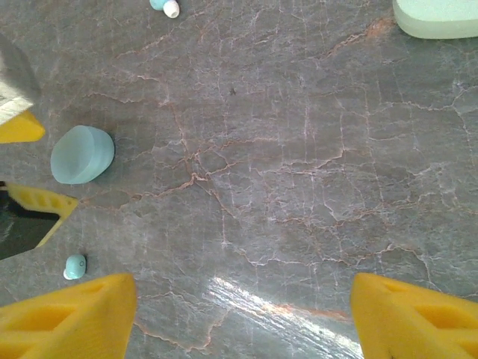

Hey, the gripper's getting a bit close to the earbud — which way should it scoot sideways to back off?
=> Right.
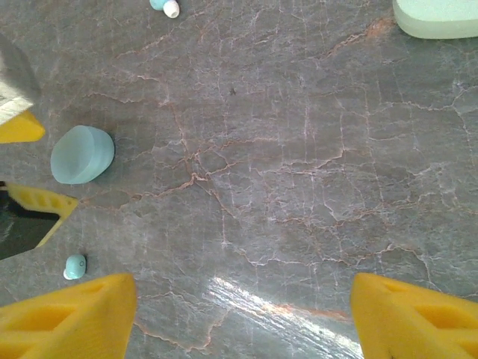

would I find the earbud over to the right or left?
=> Left.
